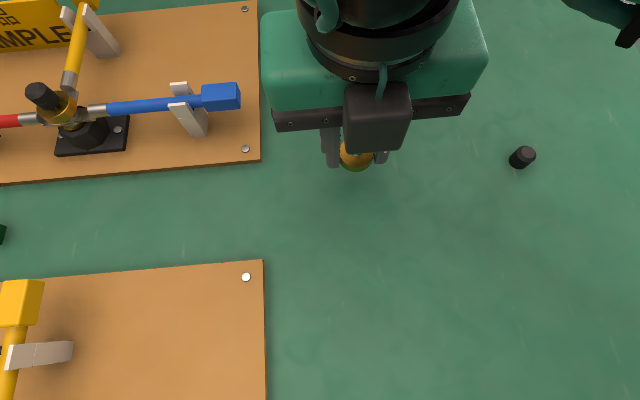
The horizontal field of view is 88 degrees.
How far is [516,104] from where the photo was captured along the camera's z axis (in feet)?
1.152

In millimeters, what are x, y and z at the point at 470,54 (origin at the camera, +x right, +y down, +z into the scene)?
(71, -69, 157)

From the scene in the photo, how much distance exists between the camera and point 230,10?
1.325ft

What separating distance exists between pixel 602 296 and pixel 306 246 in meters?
0.258

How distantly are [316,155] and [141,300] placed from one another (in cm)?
20.9

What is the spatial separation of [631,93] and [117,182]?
1.784ft

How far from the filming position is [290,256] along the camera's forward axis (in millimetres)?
307

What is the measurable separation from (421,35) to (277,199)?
224mm

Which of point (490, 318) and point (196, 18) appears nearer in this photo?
point (490, 318)

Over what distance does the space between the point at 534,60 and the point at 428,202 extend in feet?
0.699

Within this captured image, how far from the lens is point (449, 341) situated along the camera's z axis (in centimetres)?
27.7

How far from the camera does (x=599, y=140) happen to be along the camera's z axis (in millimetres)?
333

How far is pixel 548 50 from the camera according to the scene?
37.3 centimetres

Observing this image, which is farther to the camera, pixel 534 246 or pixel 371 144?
pixel 534 246

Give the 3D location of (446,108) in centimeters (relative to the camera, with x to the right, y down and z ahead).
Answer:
(7.3, -5.3, 19.1)

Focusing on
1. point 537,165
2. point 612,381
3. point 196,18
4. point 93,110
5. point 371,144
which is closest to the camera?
point 371,144

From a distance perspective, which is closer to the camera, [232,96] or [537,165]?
[232,96]

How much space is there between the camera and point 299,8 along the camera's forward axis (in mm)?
137

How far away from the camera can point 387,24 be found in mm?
118

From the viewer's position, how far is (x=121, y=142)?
33.9 centimetres

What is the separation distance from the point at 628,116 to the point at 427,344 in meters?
0.313

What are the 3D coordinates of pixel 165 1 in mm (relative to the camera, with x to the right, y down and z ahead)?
(-198, -254, 425)

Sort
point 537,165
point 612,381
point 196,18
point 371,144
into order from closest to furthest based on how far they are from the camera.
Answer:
point 371,144, point 612,381, point 537,165, point 196,18
